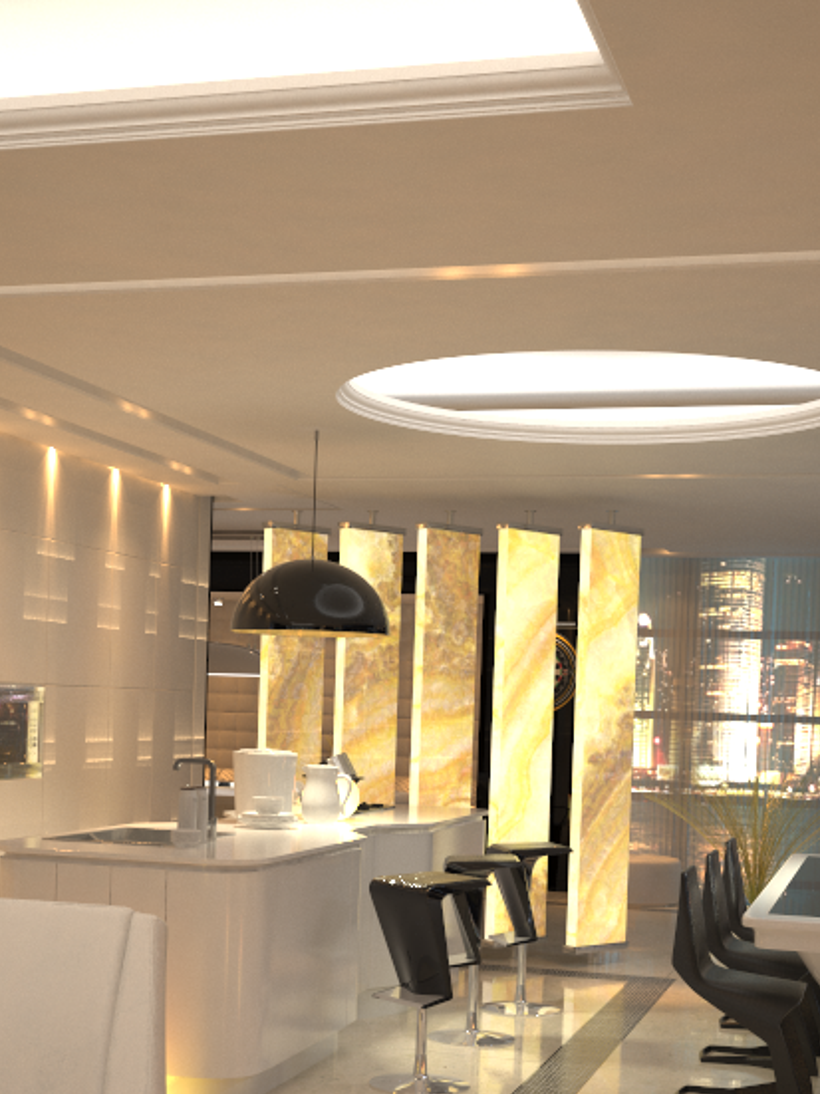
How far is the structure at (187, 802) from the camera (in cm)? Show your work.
Endpoints: (202, 755), (208, 839)
Actual span ≈ 31.9 cm
Span in the image = sqrt((208 - 202)^2 + (839 - 755)^2) = 84 px
Focal length ≈ 1760 px
Depth = focal length * actual span / span in the image = 1760 * 31.9 / 84 = 668.4 cm
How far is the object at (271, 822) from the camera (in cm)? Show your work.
Endpoints: (235, 820), (300, 824)
Actual span ≈ 27.4 cm
Span in the image = sqrt((300 - 235)^2 + (824 - 820)^2) = 65 px
Depth = focal length * actual span / span in the image = 1760 * 27.4 / 65 = 741.9 cm
